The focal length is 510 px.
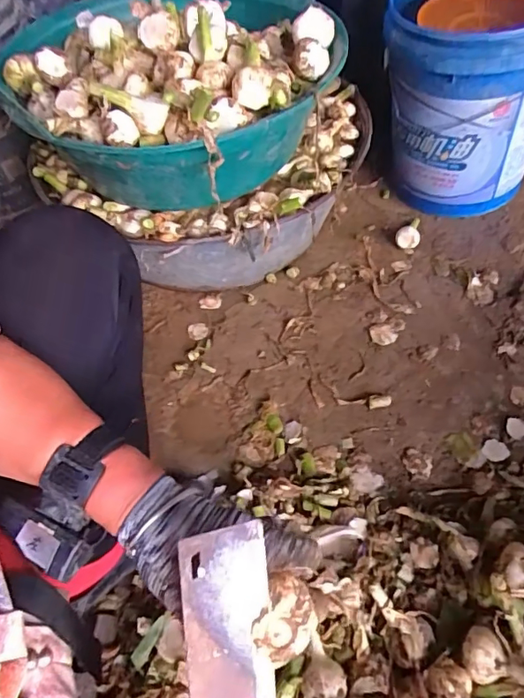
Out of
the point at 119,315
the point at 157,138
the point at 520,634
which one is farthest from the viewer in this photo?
the point at 157,138

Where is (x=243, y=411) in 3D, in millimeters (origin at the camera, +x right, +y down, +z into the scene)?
(-30, 100, 821)

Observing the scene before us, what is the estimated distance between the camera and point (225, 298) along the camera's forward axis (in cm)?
98.7

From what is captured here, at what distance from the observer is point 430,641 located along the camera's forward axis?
0.579 metres

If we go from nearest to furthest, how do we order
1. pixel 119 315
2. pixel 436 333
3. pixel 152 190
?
pixel 119 315 → pixel 152 190 → pixel 436 333

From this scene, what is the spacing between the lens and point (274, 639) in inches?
12.74

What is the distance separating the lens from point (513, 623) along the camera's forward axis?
0.542m

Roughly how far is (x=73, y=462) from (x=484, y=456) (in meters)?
0.612

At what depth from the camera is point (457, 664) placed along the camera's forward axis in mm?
555

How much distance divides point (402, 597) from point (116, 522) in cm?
42.1

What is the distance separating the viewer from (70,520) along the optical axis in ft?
1.186

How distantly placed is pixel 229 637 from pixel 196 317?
2.256 feet

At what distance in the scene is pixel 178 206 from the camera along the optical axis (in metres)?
0.802

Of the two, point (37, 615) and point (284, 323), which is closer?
point (37, 615)

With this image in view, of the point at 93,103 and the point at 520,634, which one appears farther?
the point at 93,103

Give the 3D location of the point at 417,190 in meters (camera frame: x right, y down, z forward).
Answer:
(0.336, -0.345, 1.089)

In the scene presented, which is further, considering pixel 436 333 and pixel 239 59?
pixel 436 333

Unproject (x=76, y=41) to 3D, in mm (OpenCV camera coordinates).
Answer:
(-318, -527, 841)

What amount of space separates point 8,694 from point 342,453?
556mm

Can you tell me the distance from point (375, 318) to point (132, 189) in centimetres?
47.4

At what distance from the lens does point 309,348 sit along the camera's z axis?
899mm

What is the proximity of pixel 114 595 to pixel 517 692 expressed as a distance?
0.469 metres

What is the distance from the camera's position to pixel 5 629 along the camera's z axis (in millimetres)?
294
